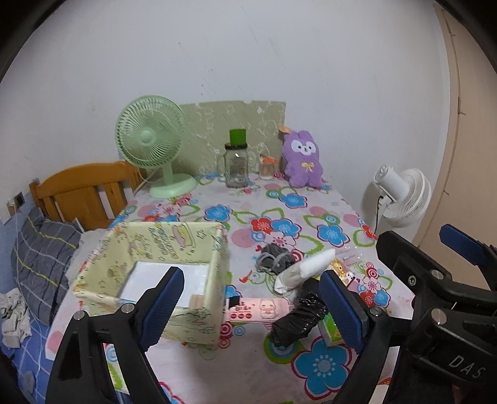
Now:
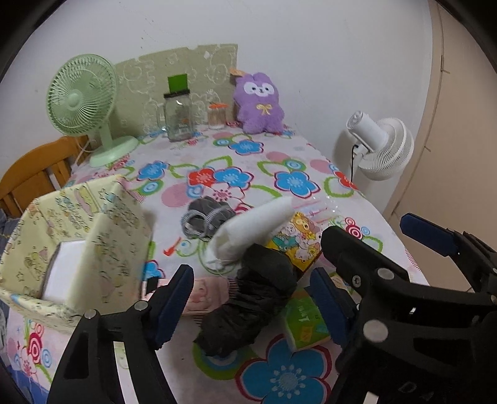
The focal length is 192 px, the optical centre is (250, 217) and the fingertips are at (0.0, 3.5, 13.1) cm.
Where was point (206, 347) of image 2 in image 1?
[274, 341]
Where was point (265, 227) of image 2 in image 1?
[319, 267]
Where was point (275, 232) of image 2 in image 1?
[322, 271]
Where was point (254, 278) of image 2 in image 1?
[310, 297]
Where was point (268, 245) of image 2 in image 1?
[318, 278]
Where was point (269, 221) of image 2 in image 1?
[322, 263]
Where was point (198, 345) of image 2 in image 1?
[269, 340]
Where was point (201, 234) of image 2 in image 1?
[268, 269]
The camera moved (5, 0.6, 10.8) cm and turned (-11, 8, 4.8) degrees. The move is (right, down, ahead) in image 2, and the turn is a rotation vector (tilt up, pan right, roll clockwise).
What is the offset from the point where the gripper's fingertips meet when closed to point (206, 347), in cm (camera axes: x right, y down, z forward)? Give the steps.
Match in image 1: (274, 341)
Lens distortion: large, but it has little effect on this depth
With the camera's turn undone = (274, 341) rotated by (11, -8, -4.8) degrees = (254, 292)
Shift in y = 292 − 347 = -55 px
Pixels from centre = 292 − 217 = 75 px
Depth = (focal length × move down − pixels from centre × move ahead) / shift = (192 × 0.6 − 75 × 10.8) / (-55) = (115.2 − 810) / (-55) = -694.8 / (-55) = 12.6 cm
Right of the camera ≈ -3.5 cm
Down from the camera ≈ 10.6 cm
From the fingertips = (right, down, depth) − fingertips = (-3.5, 10.6, 12.6) − (0.0, 3.5, 13.1) = (-3.5, 7.1, -0.5) cm
Is that point where the fingertips would close? no
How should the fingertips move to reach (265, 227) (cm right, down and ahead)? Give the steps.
Match in image 1: (319, 267)
Lens distortion: too large to triangulate
Depth ≈ 15.3 cm
Right of the camera = (x − centre x) × depth / focal length = (265 − 250) × 15.3 / 192 = 1.2 cm
Down from the camera = (y − centre y) × depth / focal length = (227 − 217) × 15.3 / 192 = 0.8 cm
From the fingertips = (right, down, depth) − fingertips = (1.2, 0.8, 15.3) − (0.0, 3.5, 13.1) = (1.2, -2.7, 2.2) cm
Is that point where the fingertips would close? no
